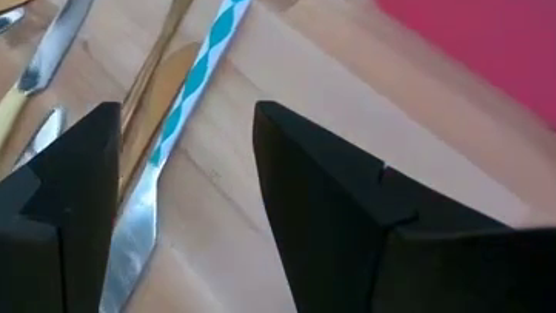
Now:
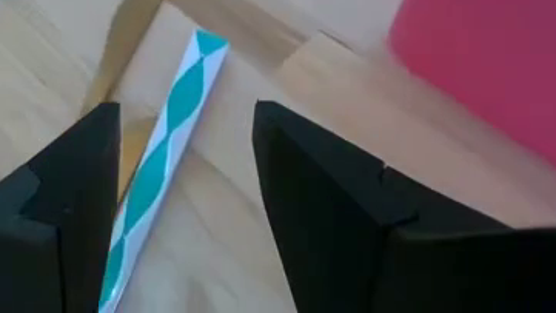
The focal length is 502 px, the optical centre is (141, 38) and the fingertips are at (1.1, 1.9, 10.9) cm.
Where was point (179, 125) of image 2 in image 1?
[216, 45]
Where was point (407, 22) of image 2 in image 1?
out of view
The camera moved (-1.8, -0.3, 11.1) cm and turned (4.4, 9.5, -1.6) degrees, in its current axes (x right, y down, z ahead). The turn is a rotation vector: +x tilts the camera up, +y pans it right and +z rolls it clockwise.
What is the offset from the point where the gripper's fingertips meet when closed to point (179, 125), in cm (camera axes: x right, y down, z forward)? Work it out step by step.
Match in image 1: (216, 45)
Lens distortion: small
Corrected for the turn = (216, 45) rotated by (-4.4, -9.5, 1.6) degrees = (132, 84)
Parallax in x = 132 - 179 = -47 px
Pixels from centre = 132 - 141 = -9 px
Depth = (focal length * move right - pixels from centre * move ahead) / parallax = (502 * (-1.8) - (-9) * 11.1) / (-47) = (-903.6 - (-99.9)) / (-47) = -803.7 / (-47) = 17.1 cm
Right of the camera = (x - centre x) * depth / focal length = (179 - 141) * 17.1 / 502 = 1.3 cm
Down from the camera = (y - centre y) * depth / focal length = (125 - 38) * 17.1 / 502 = 3.0 cm
Offset = (right, down, depth) - fingertips = (1.3, 3.0, 17.1) - (1.1, 1.9, 10.9) = (0.2, 1.1, 6.2) cm
Between the fingers? no
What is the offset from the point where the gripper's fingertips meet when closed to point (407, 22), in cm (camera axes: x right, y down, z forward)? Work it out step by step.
Match in image 1: out of view, so can't triangulate
Depth by eye ≈ 19.8 cm
Right of the camera = (x - centre x) * depth / focal length = (407 - 141) * 19.8 / 502 = 10.5 cm
Down from the camera = (y - centre y) * depth / focal length = (22 - 38) * 19.8 / 502 = -0.6 cm
Offset = (right, down, depth) - fingertips = (10.5, -0.6, 19.8) - (1.1, 1.9, 10.9) = (9.4, -2.5, 8.9) cm
Between the fingers? no
